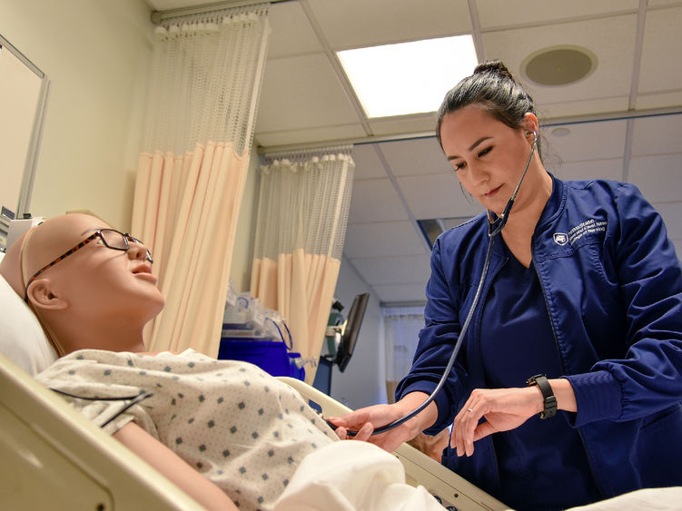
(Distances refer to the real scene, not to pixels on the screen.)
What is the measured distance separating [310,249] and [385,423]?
2.36 m

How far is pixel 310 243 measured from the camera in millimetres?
3596

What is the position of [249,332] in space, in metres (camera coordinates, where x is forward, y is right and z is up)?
(2.88, -0.43, -0.36)

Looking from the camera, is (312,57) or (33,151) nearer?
(33,151)

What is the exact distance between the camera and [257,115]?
3699 mm

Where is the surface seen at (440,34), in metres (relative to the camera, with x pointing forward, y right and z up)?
(3.00, 0.49, 1.08)

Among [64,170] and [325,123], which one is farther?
[325,123]

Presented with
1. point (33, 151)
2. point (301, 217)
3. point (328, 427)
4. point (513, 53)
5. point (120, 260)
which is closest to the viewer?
point (328, 427)

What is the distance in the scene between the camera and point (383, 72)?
3.28 meters

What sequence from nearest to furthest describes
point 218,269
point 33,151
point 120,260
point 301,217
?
point 120,260
point 33,151
point 218,269
point 301,217

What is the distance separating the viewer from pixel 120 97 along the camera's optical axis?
2.68 m

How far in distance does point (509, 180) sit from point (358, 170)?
9.31ft

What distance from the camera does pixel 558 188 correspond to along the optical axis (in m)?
1.42

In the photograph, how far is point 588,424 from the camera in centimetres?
115

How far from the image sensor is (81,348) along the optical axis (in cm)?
122

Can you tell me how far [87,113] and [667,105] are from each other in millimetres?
3054

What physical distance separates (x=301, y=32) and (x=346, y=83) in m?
0.44

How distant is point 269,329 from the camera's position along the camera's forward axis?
2947mm

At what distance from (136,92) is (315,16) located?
2.99ft

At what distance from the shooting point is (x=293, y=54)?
10.4ft

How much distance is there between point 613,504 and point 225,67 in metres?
2.44

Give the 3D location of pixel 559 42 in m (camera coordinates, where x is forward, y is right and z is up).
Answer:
(3.00, 1.07, 1.04)

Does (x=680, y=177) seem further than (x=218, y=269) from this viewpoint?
Yes
